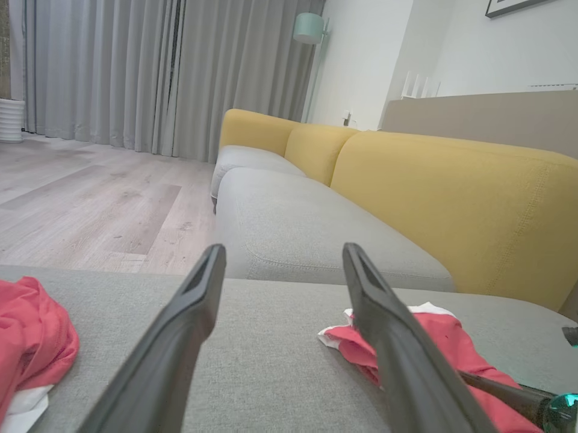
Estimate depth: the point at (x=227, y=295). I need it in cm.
35.9 cm.
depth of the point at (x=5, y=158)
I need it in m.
1.949 m.
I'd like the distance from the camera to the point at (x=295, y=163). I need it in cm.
232.6 cm.
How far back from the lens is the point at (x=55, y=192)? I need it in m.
1.560 m.
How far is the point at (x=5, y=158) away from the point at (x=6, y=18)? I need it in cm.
120.2 cm.
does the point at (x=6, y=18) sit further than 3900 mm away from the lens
No.
